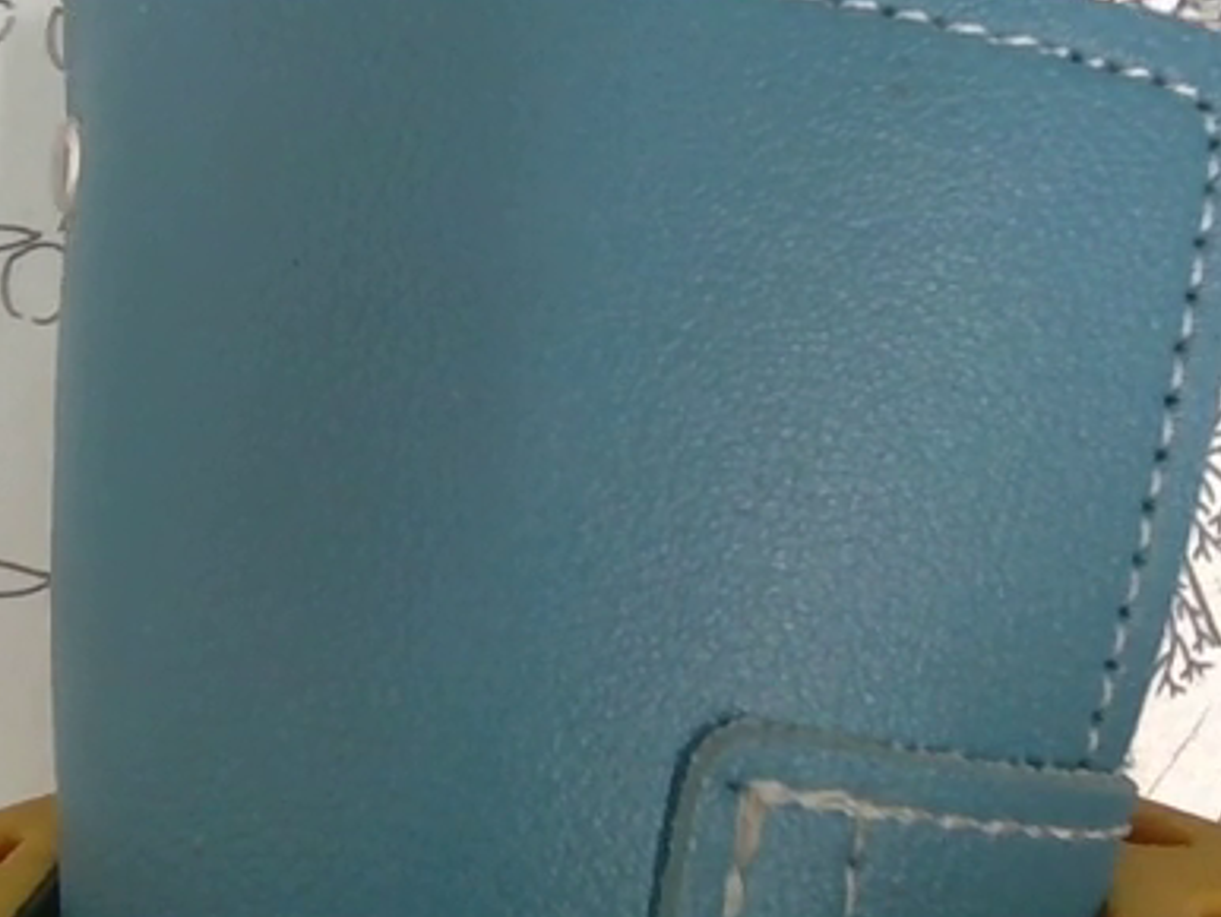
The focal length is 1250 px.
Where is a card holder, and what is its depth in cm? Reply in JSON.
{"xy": [596, 482], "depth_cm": 6.3}
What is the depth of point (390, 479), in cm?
6.3
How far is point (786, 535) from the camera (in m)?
0.06
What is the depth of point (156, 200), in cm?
6.6
